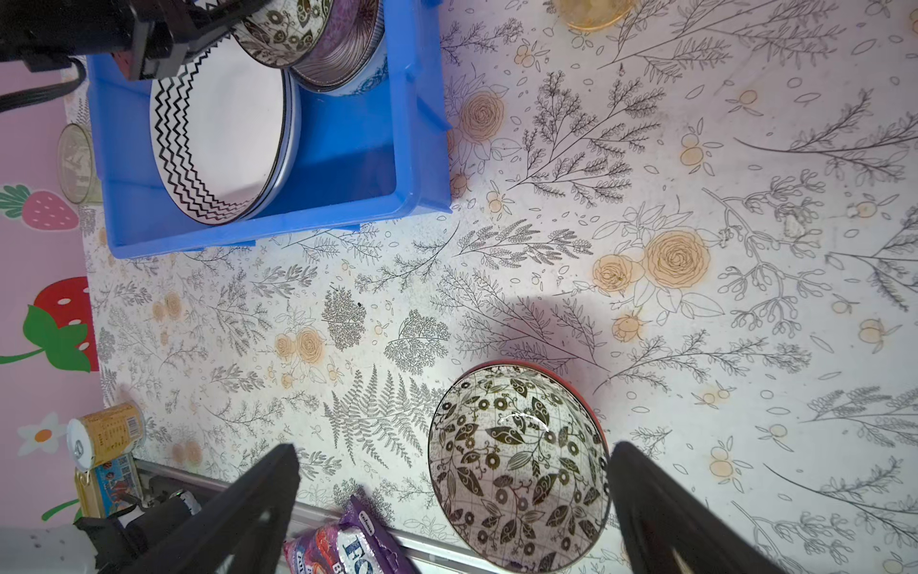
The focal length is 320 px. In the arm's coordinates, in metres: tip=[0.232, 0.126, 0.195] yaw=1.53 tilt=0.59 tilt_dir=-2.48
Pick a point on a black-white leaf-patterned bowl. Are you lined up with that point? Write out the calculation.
Black-white leaf-patterned bowl: pixel (518, 451)
Spot straight below the gripper: (540, 337)
Offset right in the picture ~ -0.014 m
Offset up in the picture ~ -0.080 m
Picture right, in the arm's axes = (cos(yaw), sin(yaw)) = (cos(1.53), sin(1.53)) = (0.041, 0.999)
Picture up, in the arm's axes = (-sin(yaw), cos(yaw)) = (-0.999, 0.041)
Move = offset right * picture right + offset up * picture up = -0.014 * (0.041, 0.999) + (-0.080) * (-0.999, 0.041) = (0.079, -0.017) m
Goal = tip + move = (0.232, 0.126) + (0.079, -0.017) = (0.311, 0.109) m
Length of the move = sqrt(0.079**2 + (-0.017)**2) = 0.081 m
Lined up (within 0.02 m)? 0.081 >= 0.02, so no
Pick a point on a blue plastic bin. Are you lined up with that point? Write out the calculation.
Blue plastic bin: pixel (371, 168)
Spot straight below the gripper: (540, 337)
Offset right in the picture ~ -0.158 m
Offset up in the picture ~ 0.146 m
Picture right, in the arm's axes = (cos(yaw), sin(yaw)) = (cos(1.53), sin(1.53)) = (0.041, 0.999)
Picture up, in the arm's axes = (-sin(yaw), cos(yaw)) = (-0.999, 0.041)
Move = offset right * picture right + offset up * picture up = -0.158 * (0.041, 0.999) + 0.146 * (-0.999, 0.041) = (-0.152, -0.152) m
Goal = tip + move = (0.232, 0.126) + (-0.152, -0.152) = (0.080, -0.026) m
Length of the move = sqrt((-0.152)**2 + (-0.152)**2) = 0.215 m
Lined up (within 0.02 m)? 0.215 >= 0.02, so no
